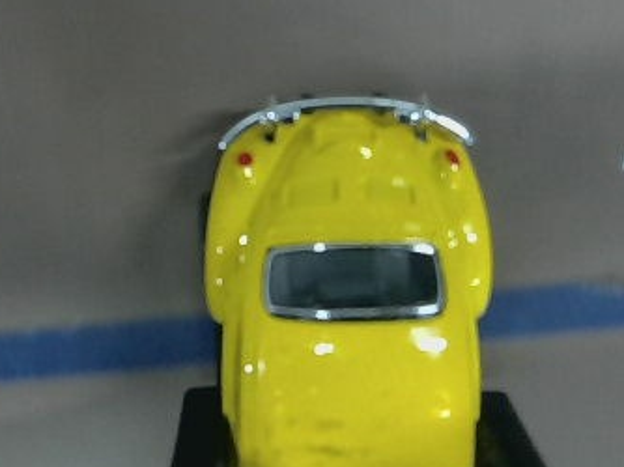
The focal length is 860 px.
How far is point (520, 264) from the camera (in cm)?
17.2
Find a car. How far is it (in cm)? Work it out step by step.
Location: (348, 232)
Opposite edges: (221, 337), (477, 337)
Size in the image = 477 - 221 = 256 px
Real size ≈ 4.2 cm
Depth = focal length * real size / size in the image = 860 * 4.2 / 256 = 14.1 cm
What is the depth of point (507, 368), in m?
0.176
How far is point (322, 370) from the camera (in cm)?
13.1
